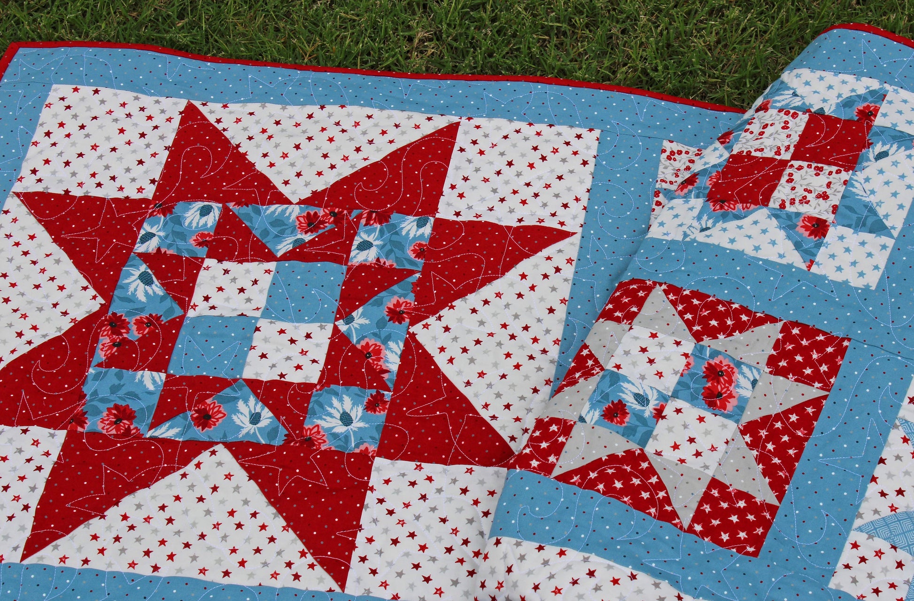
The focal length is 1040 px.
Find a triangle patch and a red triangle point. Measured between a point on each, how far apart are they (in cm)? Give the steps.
Triangle patch: pixel (183, 527), depth: about 99.1 cm
Red triangle point: pixel (473, 259), depth: about 109.0 cm
Difference across the image: about 38.1 cm
Depth difference = 109.0 - 99.1 = 9.9 cm
Total distance = sqrt(difference across the image^2 + depth difference^2) = sqrt(38.1^2 + 9.9^2) = 39.4 cm
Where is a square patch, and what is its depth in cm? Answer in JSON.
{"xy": [691, 436], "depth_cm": 94.4}
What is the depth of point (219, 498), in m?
1.000
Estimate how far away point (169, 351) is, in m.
1.063
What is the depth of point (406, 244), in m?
1.102
